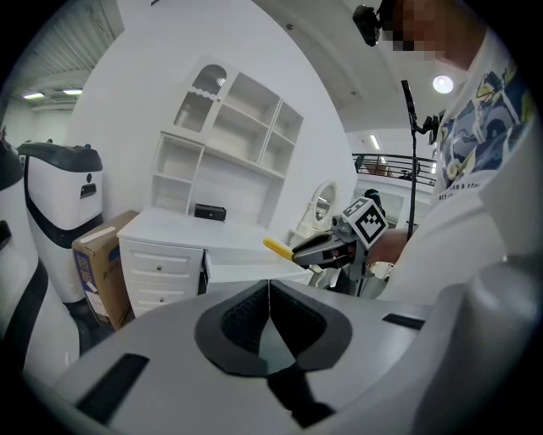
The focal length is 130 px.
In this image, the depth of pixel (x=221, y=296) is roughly 3 in.
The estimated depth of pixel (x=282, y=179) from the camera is 43 in.
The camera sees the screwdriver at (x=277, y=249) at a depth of 10 in.
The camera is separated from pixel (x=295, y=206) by 60 in.
